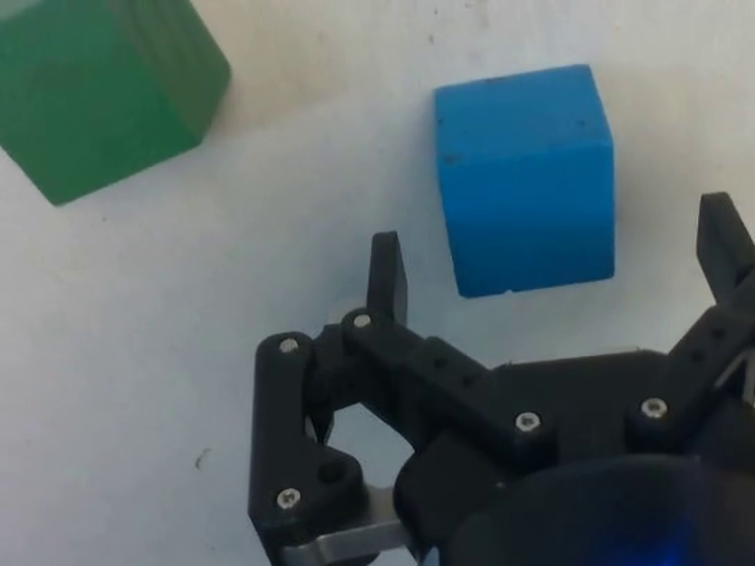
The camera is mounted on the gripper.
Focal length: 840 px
Someone told to hand over the left one of the green cube near (102, 86) and the blue cube near (527, 180), as seen in this photo, gives the green cube near (102, 86). Was that wrong? No.
From the camera's viewpoint, should the green cube near (102, 86) be moved right or left to close the sideways gap to the blue cube near (527, 180)? Right.
Sorting by position in the frame with the lowest in the image listed first, which of the green cube near (102, 86) or the blue cube near (527, 180) comes first? The blue cube.
